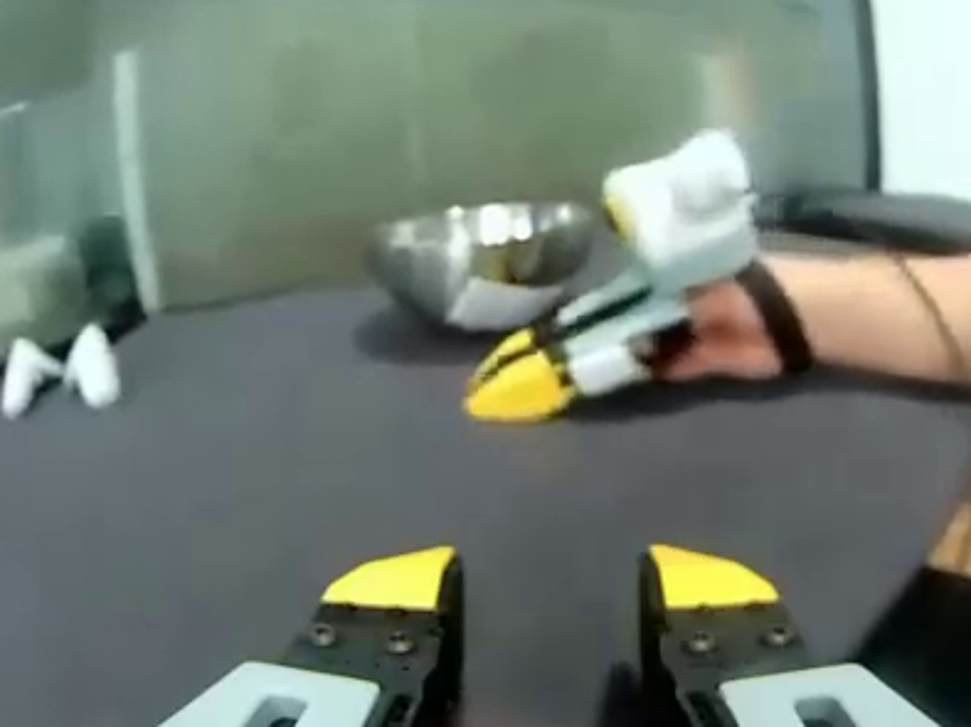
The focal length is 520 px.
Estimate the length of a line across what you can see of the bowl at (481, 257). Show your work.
Real size ≈ 16.2 cm
Edges: (373, 268), (582, 268)
Size in pixels = 582 − 373 = 209 px
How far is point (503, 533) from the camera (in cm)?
20.1
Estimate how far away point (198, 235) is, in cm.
60.9
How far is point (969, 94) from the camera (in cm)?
103.2
